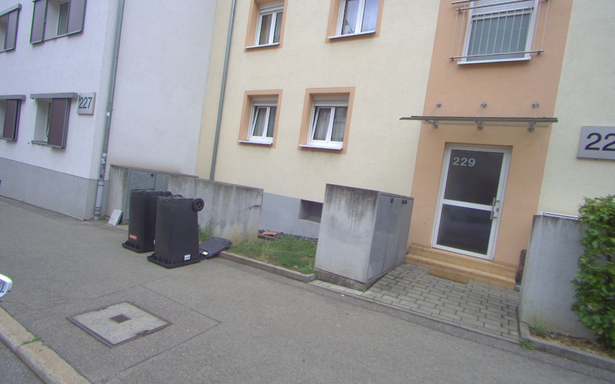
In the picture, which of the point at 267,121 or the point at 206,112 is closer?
the point at 267,121

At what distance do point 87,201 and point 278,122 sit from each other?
501cm

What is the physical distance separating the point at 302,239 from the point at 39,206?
7590mm

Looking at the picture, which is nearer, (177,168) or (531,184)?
(531,184)

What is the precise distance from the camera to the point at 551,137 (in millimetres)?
5430

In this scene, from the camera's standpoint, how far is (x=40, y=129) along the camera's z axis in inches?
360

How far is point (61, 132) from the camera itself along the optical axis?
8.20m

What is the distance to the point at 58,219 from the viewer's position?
25.2 ft

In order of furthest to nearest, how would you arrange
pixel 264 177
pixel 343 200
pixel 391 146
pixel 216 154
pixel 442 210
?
pixel 216 154 > pixel 264 177 > pixel 391 146 > pixel 442 210 > pixel 343 200

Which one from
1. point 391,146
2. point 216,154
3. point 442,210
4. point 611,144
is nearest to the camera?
point 611,144

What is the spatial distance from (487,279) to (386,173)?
9.03 ft

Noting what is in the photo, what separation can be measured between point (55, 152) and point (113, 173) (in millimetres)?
2202

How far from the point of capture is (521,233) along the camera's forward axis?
5610 millimetres

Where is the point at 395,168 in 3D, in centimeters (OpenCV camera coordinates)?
(186, -67, 682)

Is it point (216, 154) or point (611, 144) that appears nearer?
point (611, 144)

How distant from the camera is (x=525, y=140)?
18.4ft

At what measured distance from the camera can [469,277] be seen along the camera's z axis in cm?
553

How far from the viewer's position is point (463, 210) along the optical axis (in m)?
6.25

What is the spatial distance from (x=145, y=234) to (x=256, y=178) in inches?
152

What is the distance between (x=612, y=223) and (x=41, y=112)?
42.1ft

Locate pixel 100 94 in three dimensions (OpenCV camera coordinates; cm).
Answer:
(-495, -242, 749)

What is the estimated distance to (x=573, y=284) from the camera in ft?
11.2

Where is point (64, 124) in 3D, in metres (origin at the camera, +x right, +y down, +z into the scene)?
(-6.25, -1.87, 8.09)
